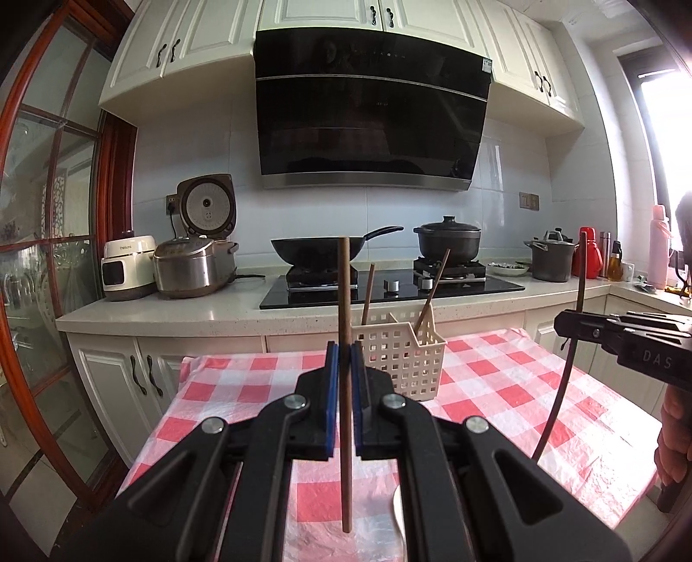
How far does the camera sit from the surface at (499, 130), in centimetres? 113.0 centimeters
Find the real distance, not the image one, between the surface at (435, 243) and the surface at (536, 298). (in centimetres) 37.8 centimeters
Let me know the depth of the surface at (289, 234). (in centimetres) 111.9 centimeters
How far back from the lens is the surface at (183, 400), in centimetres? 38.9 centimeters
